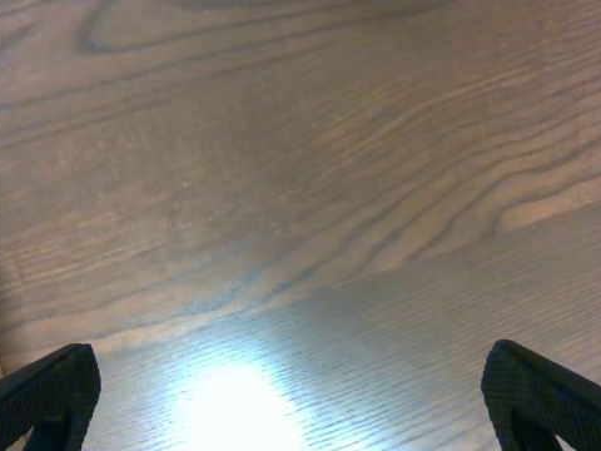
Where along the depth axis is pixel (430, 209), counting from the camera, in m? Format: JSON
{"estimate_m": 0.337}
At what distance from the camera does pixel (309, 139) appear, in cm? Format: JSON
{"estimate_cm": 33.4}
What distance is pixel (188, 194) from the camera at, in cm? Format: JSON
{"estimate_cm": 33.6}
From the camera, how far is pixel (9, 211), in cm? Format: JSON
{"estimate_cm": 33.5}
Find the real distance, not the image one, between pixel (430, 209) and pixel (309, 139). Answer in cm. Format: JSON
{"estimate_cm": 11.4}
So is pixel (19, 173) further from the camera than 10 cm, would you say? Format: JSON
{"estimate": true}
